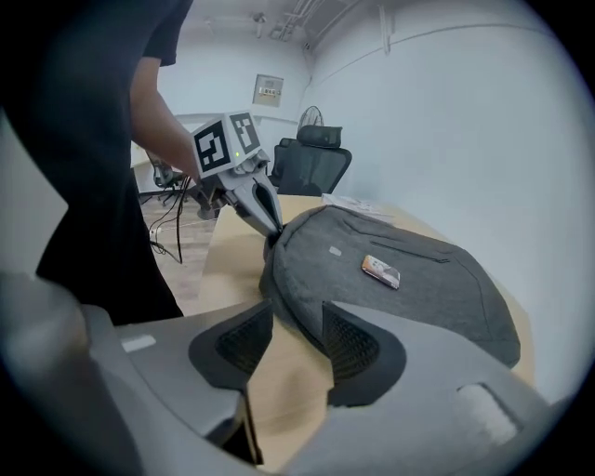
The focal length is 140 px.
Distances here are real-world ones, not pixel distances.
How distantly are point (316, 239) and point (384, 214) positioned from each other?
0.388 meters

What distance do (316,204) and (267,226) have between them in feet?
1.164

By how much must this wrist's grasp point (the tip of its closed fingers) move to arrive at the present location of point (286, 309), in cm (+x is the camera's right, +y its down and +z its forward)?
(-0.6, 3.4, 4.3)

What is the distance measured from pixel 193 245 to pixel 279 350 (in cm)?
142.2

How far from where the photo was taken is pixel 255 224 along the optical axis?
21.4 centimetres

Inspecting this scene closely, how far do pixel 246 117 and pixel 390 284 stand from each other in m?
0.291

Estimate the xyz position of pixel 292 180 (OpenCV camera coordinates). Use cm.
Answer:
(-4.1, -40.3, 103.9)

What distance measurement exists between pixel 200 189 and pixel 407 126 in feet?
3.842

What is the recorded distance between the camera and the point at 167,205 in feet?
5.333

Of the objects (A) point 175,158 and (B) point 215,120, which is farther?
(A) point 175,158

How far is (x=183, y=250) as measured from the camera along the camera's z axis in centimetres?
108.9

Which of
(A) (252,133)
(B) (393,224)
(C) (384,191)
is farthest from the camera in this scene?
(C) (384,191)

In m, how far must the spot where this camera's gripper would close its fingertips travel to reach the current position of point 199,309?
0.125

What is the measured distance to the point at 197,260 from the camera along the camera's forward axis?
103.6 centimetres

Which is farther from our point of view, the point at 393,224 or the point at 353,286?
the point at 393,224

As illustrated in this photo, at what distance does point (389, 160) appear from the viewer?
0.849 meters

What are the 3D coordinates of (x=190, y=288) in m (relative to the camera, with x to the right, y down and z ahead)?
(-0.768, 0.396, 0.823)

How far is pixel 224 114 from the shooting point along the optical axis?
120 mm

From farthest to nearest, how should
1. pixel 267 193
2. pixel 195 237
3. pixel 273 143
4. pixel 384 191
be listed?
pixel 273 143 → pixel 195 237 → pixel 384 191 → pixel 267 193

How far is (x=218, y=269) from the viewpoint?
200 millimetres

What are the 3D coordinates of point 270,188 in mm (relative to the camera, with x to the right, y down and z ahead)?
(-49, -80, 241)

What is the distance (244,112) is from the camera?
0.148 meters

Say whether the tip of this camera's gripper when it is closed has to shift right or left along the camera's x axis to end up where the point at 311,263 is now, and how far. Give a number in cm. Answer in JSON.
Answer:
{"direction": "right", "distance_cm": 2.8}

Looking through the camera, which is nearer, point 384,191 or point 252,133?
point 252,133

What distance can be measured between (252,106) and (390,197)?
249.0 centimetres

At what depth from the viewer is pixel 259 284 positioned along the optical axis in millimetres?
182

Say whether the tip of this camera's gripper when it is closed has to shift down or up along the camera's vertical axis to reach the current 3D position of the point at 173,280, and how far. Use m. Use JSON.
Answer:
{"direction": "down", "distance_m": 0.305}
